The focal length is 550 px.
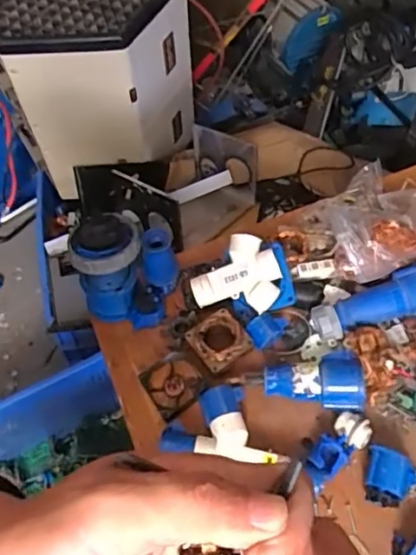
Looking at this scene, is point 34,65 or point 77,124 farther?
point 77,124

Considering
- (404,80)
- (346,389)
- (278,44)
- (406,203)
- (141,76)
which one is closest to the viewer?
(346,389)

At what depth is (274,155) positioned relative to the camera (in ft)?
5.163

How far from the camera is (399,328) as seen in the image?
2.988ft

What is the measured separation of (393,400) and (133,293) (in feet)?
1.422

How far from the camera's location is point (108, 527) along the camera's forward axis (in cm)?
18.8

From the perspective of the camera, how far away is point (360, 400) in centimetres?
83.1

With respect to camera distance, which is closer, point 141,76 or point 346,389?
point 346,389

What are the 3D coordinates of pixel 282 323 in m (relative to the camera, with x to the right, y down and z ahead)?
(0.119, 0.069, 0.898)

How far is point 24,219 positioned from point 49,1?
0.923 metres

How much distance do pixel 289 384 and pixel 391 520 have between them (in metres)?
0.210

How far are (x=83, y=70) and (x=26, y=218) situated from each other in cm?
85.6

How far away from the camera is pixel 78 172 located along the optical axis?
147.6 centimetres

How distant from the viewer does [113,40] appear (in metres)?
1.101

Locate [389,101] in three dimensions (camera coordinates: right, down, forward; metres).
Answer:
(0.556, -0.540, 1.622)

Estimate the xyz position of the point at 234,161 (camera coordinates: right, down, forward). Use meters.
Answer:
(0.071, -0.312, 1.444)

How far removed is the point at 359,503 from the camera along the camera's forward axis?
0.796 meters

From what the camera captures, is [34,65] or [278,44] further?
[278,44]

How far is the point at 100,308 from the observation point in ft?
3.075

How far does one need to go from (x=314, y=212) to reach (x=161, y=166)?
1.742 feet

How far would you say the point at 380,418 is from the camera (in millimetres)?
873

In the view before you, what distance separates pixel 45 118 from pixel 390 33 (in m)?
1.063

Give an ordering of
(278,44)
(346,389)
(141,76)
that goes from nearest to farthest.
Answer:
1. (346,389)
2. (141,76)
3. (278,44)
